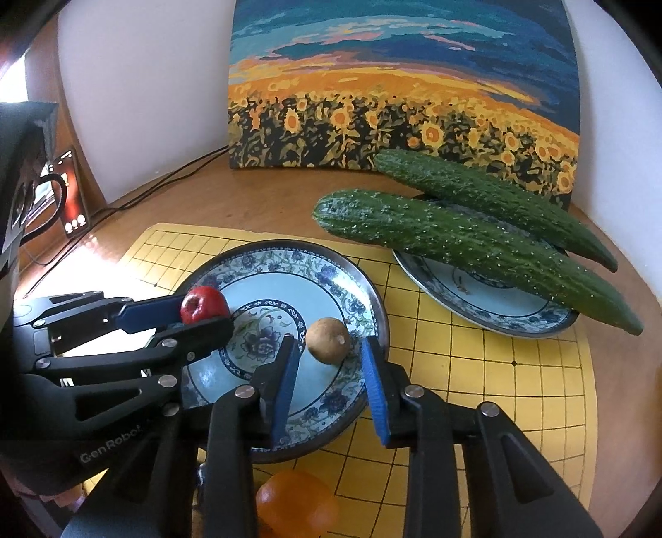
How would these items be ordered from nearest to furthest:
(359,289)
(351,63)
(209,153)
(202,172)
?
1. (359,289)
2. (351,63)
3. (202,172)
4. (209,153)

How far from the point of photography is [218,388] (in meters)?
0.13

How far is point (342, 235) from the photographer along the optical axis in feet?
0.53

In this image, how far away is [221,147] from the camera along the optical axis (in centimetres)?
36.3

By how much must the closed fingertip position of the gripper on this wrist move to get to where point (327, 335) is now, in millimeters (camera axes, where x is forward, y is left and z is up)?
(-5, 3, 8)

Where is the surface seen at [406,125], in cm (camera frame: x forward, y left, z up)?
(24.8, -8.6, 17.7)

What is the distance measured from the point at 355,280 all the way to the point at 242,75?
0.33 m

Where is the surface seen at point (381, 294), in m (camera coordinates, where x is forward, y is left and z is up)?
(0.169, -0.034, -0.011)

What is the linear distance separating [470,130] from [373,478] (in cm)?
33.3

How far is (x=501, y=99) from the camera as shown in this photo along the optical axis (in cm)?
19.4

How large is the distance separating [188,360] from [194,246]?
15.0 centimetres

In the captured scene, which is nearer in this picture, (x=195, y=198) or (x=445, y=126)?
(x=445, y=126)

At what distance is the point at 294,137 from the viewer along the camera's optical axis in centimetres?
28.7

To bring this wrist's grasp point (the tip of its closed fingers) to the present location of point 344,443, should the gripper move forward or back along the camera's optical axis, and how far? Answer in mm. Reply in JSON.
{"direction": "back", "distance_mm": 20}

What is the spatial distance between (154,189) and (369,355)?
438 mm

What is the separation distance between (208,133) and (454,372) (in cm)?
47.9

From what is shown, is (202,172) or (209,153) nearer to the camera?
(202,172)

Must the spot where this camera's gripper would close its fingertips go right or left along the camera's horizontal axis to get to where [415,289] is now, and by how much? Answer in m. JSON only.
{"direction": "right", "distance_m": 0.057}

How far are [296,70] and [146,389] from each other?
0.35 meters

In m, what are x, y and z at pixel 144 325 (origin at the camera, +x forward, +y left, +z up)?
(0.119, 0.111, -0.029)

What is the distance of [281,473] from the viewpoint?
83 millimetres

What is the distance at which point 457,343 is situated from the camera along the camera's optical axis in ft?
0.46

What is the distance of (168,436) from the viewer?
0.05 m

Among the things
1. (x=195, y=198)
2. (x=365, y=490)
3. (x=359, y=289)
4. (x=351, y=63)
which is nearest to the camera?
(x=365, y=490)

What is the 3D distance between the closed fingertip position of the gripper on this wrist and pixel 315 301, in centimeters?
4.2

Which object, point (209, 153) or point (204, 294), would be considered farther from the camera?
point (209, 153)

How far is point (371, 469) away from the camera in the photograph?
0.10m
